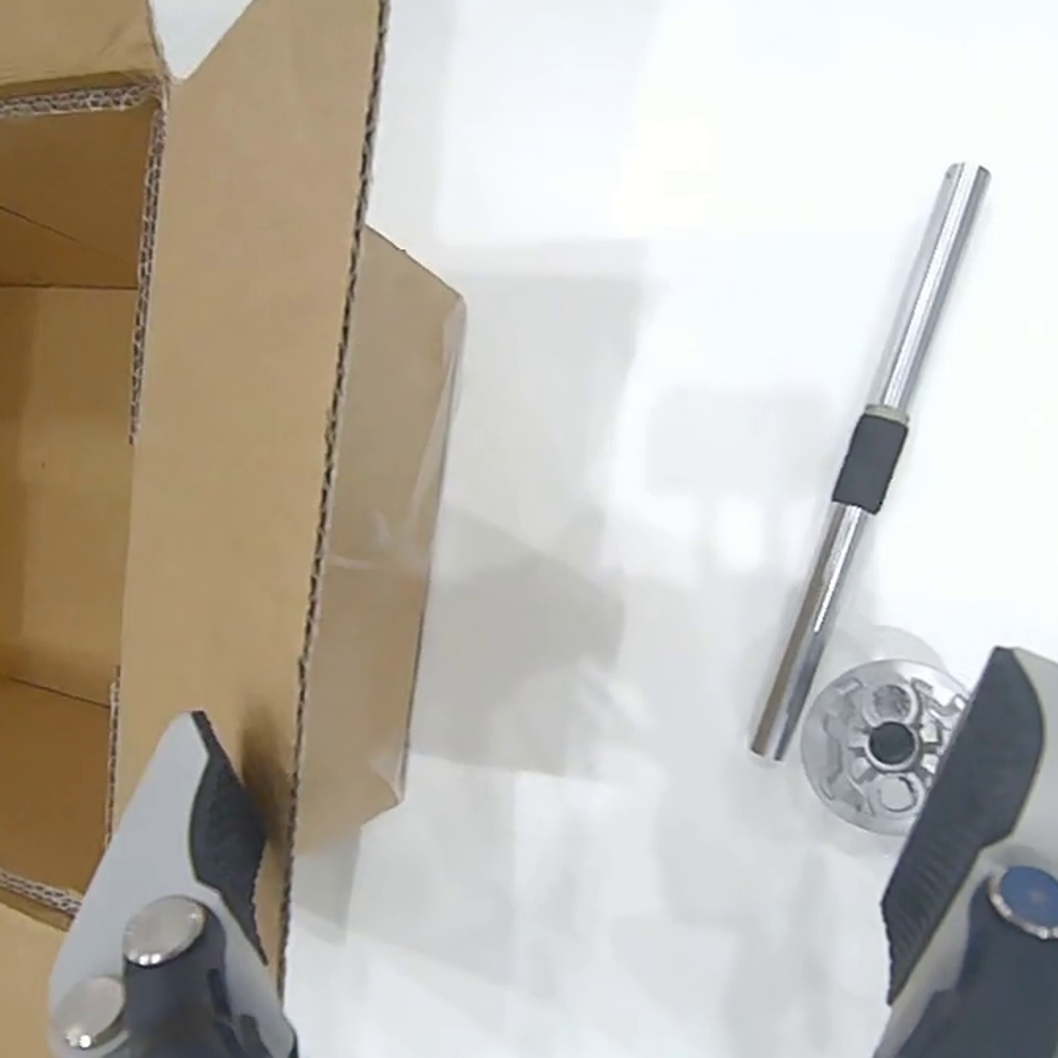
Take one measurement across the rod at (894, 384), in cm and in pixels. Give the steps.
Real size: about 23.5 cm
Opposite edges: (770, 758), (967, 168)
Apparent size = sqrt((967 - 770)^2 + (758 - 168)^2) = 622 px
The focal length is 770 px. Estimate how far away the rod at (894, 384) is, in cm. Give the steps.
Distance from the camera = focal length * real size / apparent size = 770 * 23.5 / 622 = 29.1 cm
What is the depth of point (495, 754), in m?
0.349
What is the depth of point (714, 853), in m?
0.326
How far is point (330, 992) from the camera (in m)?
0.383
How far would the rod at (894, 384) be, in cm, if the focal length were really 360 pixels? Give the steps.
Distance from the camera = focal length * real size / apparent size = 360 * 23.5 / 622 = 13.6 cm
